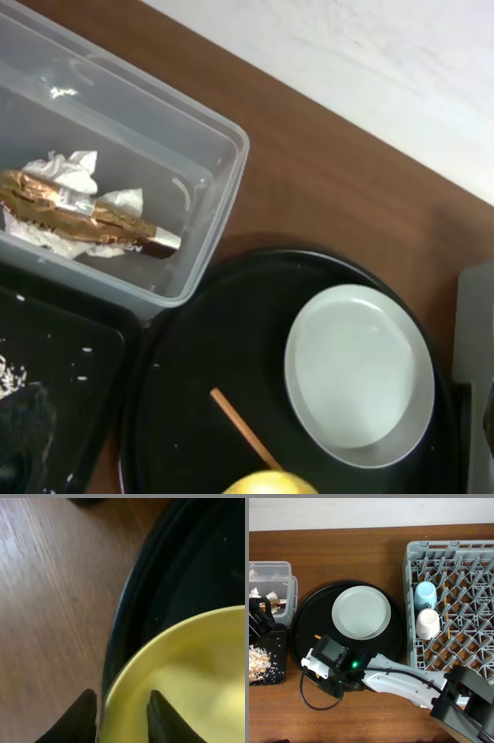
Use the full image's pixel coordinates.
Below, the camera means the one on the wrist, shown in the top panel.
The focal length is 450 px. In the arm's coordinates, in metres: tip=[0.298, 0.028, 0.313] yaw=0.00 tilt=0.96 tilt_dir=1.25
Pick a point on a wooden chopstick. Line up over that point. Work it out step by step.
Wooden chopstick: pixel (244, 428)
Where the gripper would land: (108, 439)
Error right in the image ~ 0.123 m
Error up in the image ~ 0.013 m
Image right, in the arm's axes = (cos(yaw), sin(yaw)) = (cos(0.00), sin(0.00)) = (1.000, 0.000)
Image up, in the arm's axes = (-sin(yaw), cos(yaw)) = (0.000, 1.000)
Move = error right * image right + error up * image up = 0.123 * (1.000, 0.000) + 0.013 * (0.000, 1.000) = (0.123, 0.013) m
Goal = tip + move = (0.298, 0.028) + (0.123, 0.013) = (0.421, 0.041) m
Length of the move = sqrt(0.123**2 + 0.013**2) = 0.124 m
Lined up before the move (within 0.02 m)? 0.124 >= 0.02, so no
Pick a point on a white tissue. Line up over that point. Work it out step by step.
White tissue: pixel (76, 173)
Where the gripper would land: (108, 439)
Error right in the image ~ -0.065 m
Error up in the image ~ 0.208 m
Image right, in the arm's axes = (cos(yaw), sin(yaw)) = (cos(0.00), sin(0.00)) = (1.000, 0.000)
Image up, in the arm's axes = (-sin(yaw), cos(yaw)) = (0.000, 1.000)
Move = error right * image right + error up * image up = -0.065 * (1.000, 0.000) + 0.208 * (0.000, 1.000) = (-0.065, 0.208) m
Goal = tip + move = (0.298, 0.028) + (-0.065, 0.208) = (0.233, 0.236) m
Length of the move = sqrt((-0.065)**2 + 0.208**2) = 0.218 m
Lined up before the move (within 0.02 m)? 0.218 >= 0.02, so no
